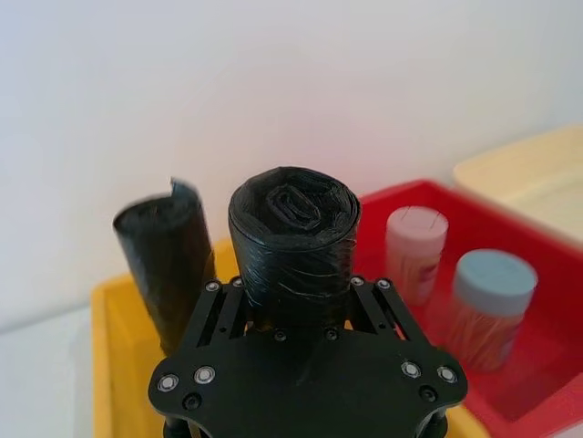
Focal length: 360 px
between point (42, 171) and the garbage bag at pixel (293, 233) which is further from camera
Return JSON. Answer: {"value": "point (42, 171)"}
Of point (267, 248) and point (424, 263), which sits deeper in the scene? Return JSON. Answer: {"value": "point (424, 263)"}
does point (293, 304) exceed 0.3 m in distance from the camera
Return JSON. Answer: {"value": false}
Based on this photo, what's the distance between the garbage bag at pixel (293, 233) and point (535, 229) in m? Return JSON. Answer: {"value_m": 0.260}
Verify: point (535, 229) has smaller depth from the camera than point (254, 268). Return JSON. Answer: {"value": false}
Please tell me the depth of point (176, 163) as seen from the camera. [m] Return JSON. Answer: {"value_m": 0.328}
